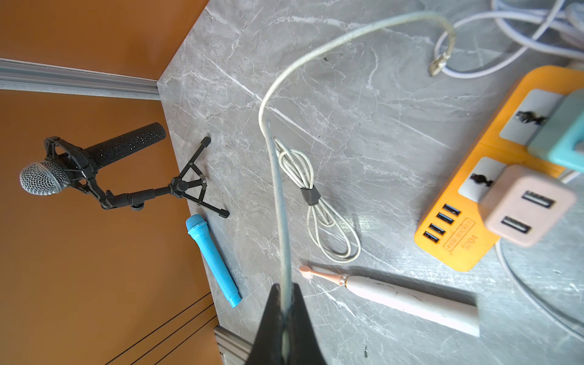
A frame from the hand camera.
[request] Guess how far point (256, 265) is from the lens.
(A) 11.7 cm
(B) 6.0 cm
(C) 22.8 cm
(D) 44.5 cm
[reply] D
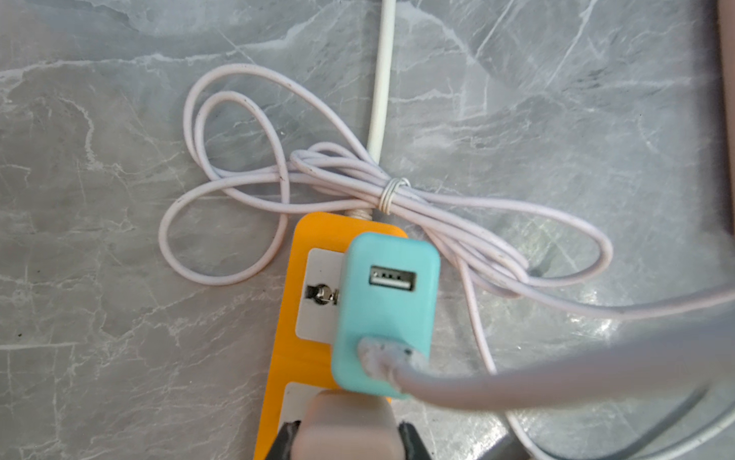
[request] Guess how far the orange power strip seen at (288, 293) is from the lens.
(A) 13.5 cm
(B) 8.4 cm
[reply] A
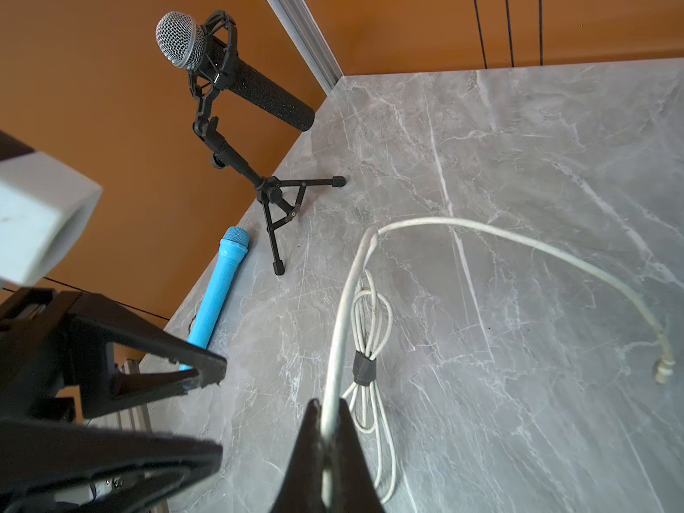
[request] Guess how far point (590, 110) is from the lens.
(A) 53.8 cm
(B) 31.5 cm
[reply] B
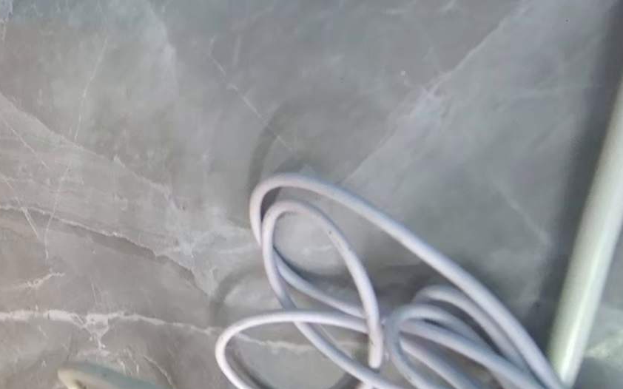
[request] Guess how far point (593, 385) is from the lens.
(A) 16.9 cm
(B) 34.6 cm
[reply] A
